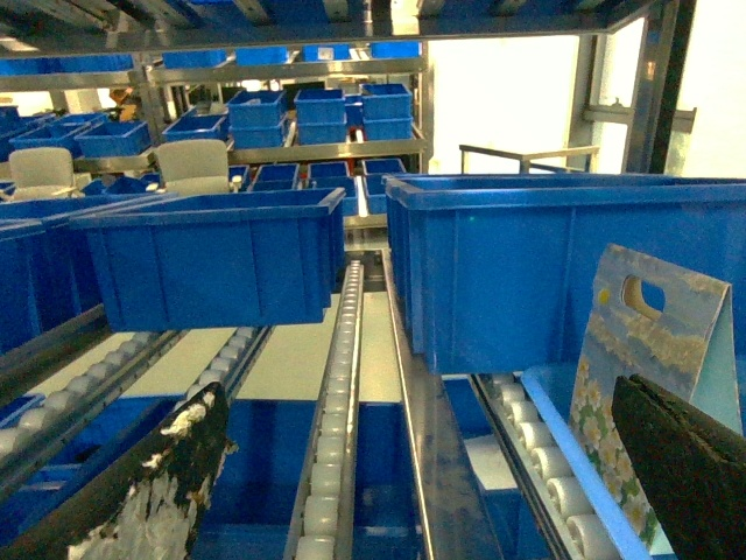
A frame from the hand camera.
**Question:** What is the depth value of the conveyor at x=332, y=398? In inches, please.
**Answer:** 18.3 inches

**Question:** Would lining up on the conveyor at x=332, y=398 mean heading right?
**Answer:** no

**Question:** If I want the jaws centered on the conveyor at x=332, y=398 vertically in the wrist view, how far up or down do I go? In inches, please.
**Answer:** down 10.1 inches

